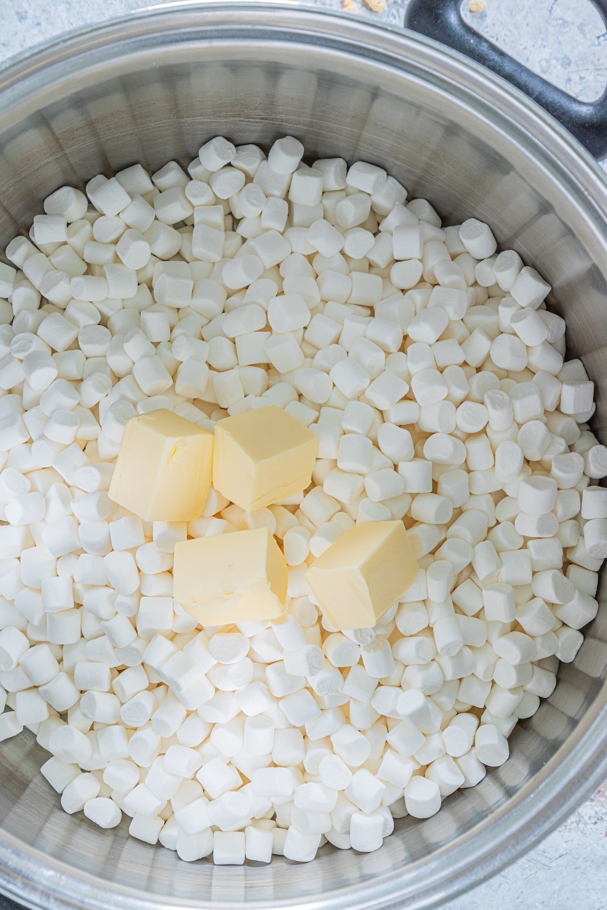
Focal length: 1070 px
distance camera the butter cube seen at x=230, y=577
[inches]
Roughly 14.0 in from the viewpoint.

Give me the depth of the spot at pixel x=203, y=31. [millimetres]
Somewhere near 359 mm.

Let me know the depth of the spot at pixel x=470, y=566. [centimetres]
Looks like 38.9 cm.

